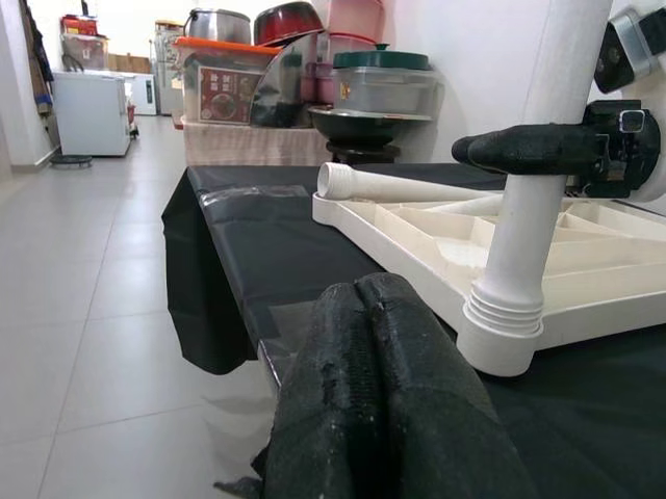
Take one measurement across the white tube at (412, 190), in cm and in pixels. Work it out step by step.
Real size ≈ 22.0 cm
Endpoints: (317, 179), (469, 198)
Apparent size = √((469 - 317)² + (198 - 179)²) = 153 px
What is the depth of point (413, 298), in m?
0.086
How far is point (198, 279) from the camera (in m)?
0.937
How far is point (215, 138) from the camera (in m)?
1.469
